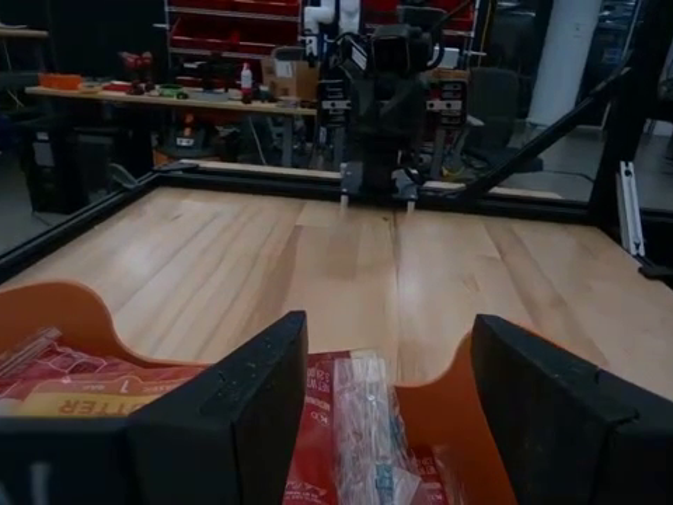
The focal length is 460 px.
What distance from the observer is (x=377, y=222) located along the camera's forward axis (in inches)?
26.69

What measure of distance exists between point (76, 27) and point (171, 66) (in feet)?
3.96

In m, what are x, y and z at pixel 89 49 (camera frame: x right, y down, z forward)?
(-2.180, -1.787, 4.076)

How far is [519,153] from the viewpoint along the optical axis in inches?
27.87

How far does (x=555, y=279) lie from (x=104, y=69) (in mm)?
4573

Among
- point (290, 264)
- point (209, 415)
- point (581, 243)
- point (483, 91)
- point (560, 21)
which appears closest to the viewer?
point (209, 415)

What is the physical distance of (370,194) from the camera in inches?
29.08

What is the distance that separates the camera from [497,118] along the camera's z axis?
10.874 ft

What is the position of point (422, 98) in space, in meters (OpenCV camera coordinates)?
(0.102, -0.181, 0.532)

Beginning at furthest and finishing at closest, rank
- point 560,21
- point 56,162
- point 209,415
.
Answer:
point 560,21, point 56,162, point 209,415

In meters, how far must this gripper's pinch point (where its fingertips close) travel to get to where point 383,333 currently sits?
0.31

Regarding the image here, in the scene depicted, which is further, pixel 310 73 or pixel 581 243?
pixel 310 73

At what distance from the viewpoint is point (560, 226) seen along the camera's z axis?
0.71m

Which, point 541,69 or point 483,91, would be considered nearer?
point 483,91

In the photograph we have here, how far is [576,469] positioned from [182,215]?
0.65m

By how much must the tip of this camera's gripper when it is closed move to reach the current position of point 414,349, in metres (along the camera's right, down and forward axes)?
(0.052, 0.063, 0.276)

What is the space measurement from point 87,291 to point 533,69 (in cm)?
537.3

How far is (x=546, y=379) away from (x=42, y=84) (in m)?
3.67

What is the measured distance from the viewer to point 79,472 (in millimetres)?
35

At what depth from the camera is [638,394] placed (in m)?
0.06

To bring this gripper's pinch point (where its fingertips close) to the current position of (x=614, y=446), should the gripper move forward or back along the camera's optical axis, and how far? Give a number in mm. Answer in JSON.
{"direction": "back", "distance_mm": 54}

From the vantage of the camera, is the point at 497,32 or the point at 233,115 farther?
the point at 497,32

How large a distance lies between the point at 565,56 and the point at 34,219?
4.97m

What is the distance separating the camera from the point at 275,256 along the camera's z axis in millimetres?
548

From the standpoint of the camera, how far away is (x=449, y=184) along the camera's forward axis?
2.752 ft

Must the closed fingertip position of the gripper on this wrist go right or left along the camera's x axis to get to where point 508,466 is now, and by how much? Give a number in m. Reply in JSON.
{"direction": "right", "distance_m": 0.018}

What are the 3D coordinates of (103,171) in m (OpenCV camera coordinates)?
(-1.480, -0.512, 2.933)
